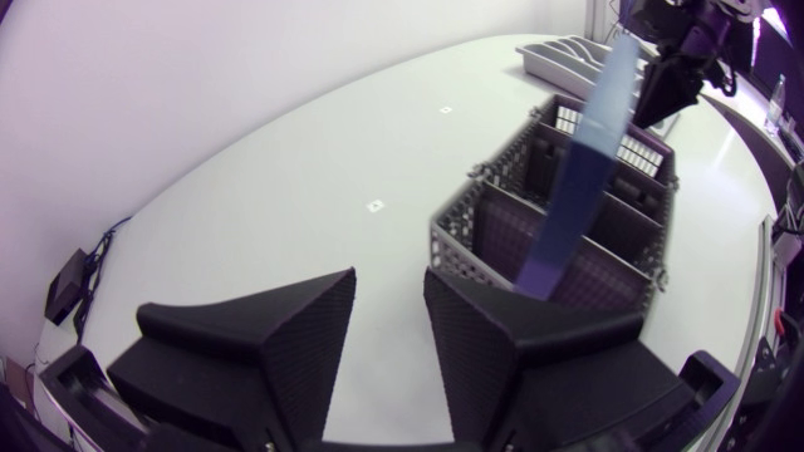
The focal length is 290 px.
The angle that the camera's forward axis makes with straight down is 38 deg.
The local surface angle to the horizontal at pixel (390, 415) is 0 deg.
